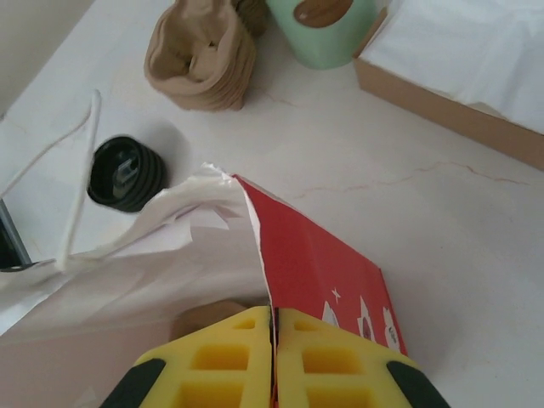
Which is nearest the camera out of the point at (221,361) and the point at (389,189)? The point at (221,361).
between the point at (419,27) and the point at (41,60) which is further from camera The point at (41,60).
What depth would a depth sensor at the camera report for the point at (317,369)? Approx. 71 millimeters.
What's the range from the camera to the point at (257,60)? Approx. 423 millimeters.
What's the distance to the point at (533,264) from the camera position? Approx. 270 millimeters.
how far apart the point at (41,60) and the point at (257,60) Approx. 525 millimeters.
